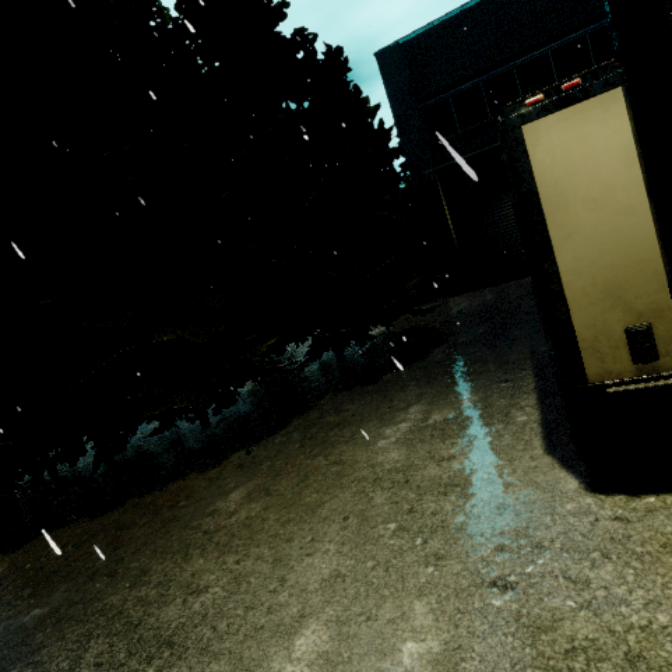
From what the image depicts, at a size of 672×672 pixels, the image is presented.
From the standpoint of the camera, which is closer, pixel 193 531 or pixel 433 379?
pixel 193 531

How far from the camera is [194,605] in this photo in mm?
4549

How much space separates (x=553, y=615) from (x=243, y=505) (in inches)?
165

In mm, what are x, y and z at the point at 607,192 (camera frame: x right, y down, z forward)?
(2108, -1133, 3614)

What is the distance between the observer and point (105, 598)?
5.12 metres

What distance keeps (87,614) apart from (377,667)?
356cm

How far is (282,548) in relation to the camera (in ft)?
16.6

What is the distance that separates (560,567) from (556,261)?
247 cm

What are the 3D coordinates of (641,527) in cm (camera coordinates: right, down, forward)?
(250, 157, 391)

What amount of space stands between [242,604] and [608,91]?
541 cm

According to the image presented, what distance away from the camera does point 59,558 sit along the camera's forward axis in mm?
6450

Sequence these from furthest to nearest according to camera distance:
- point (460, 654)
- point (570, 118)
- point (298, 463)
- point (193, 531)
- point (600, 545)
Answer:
1. point (298, 463)
2. point (193, 531)
3. point (600, 545)
4. point (570, 118)
5. point (460, 654)

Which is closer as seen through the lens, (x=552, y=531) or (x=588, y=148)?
(x=588, y=148)

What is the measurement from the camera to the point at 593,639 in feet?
10.2

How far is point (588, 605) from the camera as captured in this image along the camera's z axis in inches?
132

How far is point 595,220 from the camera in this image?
3688 millimetres

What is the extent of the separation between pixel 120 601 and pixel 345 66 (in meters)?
22.2

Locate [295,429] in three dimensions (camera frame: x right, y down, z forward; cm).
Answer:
(-83, 183, 880)

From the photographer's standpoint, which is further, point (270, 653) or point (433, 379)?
point (433, 379)

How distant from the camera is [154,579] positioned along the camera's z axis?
17.1ft

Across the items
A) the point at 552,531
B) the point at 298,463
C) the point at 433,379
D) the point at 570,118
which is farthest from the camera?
the point at 433,379

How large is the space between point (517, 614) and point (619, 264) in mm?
2788

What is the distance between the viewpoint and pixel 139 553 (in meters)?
5.89
